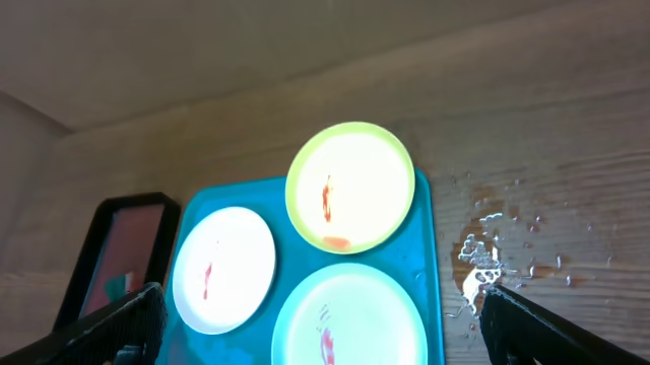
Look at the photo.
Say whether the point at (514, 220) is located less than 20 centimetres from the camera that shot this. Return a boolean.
false
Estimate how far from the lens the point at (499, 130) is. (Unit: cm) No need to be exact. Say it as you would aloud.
forty-four centimetres
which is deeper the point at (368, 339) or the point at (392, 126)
the point at (392, 126)
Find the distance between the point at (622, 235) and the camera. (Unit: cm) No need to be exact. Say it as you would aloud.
thirty-four centimetres
